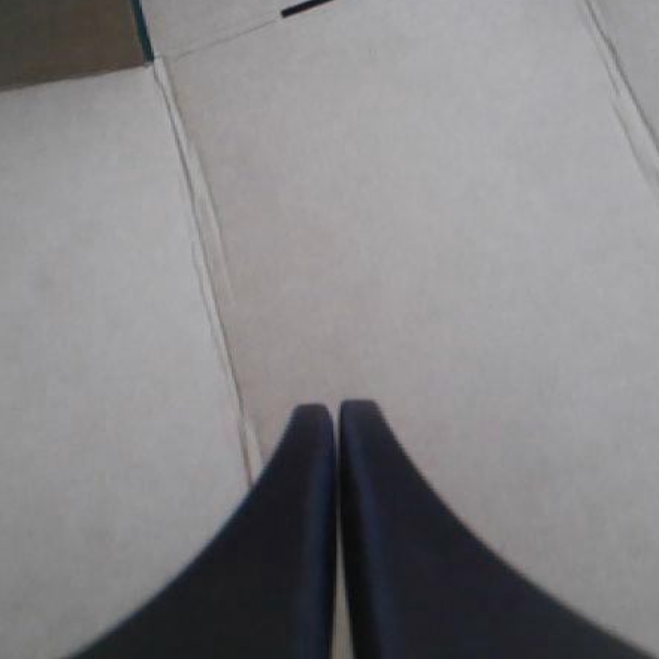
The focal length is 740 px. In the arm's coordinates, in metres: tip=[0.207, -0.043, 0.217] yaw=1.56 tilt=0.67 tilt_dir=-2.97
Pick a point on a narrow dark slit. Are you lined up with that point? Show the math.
Narrow dark slit: at (308, 5)
Spot straight below the gripper: (393, 471)
Gap right in the picture: about -0.026 m
Gap up in the picture: about 0.194 m
Picture right, in the arm's axes = (cos(yaw), sin(yaw)) = (cos(1.56), sin(1.56)) = (0.011, 1.000)
Picture up, in the arm's axes = (-sin(yaw), cos(yaw)) = (-1.000, 0.011)
Move = gap right * picture right + gap up * picture up = -0.026 * (0.011, 1.000) + 0.194 * (-1.000, 0.011) = (-0.194, -0.024) m
New position = tip + move = (0.207, -0.043) + (-0.194, -0.024) = (0.013, -0.067) m
Length of the move = sqrt((-0.194)^2 + (-0.024)^2) = 0.195 m
Lined up (within 0.02 m)? 0.195 >= 0.02, so no
